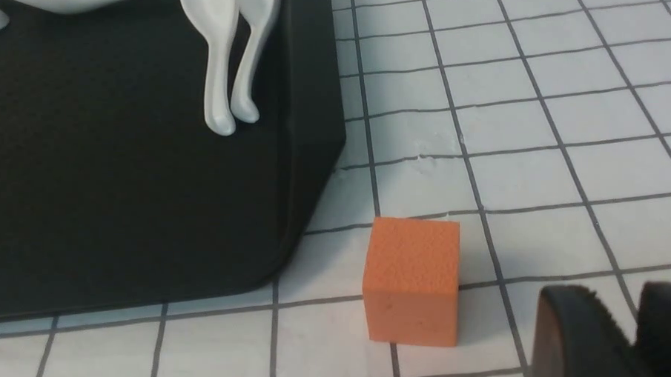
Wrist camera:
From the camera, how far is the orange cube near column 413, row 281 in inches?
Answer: 9.0
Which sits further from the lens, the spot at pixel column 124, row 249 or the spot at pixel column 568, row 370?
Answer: spot at pixel column 124, row 249
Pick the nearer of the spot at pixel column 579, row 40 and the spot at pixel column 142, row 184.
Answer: spot at pixel column 142, row 184
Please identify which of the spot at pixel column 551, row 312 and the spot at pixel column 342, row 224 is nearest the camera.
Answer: spot at pixel column 551, row 312
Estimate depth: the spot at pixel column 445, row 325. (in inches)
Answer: 9.4
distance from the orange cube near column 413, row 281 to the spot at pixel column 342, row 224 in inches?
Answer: 3.0
